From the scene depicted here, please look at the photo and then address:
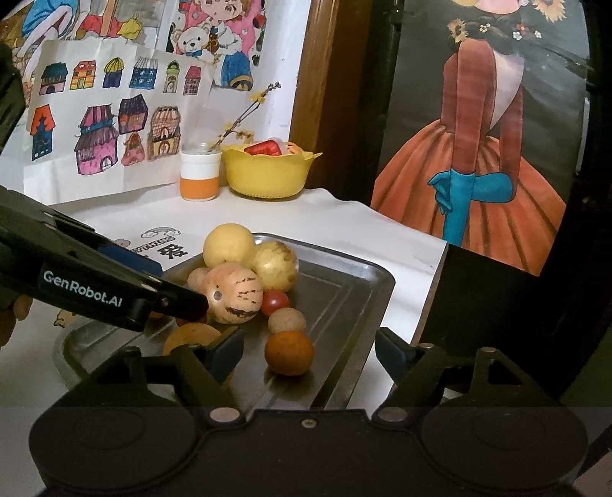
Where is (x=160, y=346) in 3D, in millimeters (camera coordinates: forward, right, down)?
(188, -111, 62)

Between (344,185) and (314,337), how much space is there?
2.325ft

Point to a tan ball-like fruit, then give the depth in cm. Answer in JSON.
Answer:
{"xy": [287, 320], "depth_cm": 20.7}

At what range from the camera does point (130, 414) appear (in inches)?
1.87

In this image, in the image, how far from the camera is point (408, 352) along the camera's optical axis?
0.318 feet

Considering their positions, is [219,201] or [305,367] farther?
[219,201]

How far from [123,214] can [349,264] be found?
37.0 centimetres

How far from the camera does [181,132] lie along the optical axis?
468 millimetres

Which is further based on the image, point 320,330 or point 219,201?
point 219,201

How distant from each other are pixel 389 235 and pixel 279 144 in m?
0.26

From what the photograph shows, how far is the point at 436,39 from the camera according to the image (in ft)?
1.83

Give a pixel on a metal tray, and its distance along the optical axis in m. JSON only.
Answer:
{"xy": [356, 298], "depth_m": 0.283}

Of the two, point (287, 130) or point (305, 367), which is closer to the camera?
point (305, 367)

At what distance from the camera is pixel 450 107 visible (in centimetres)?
63.0

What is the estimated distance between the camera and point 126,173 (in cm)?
39.1

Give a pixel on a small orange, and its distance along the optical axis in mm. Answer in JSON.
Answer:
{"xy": [289, 353], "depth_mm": 175}

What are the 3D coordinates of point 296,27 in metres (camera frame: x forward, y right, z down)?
(0.540, -0.031, -0.597)

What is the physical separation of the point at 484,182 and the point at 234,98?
2.214 feet

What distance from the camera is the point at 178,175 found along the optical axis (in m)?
0.51

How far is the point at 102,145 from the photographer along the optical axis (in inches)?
13.19
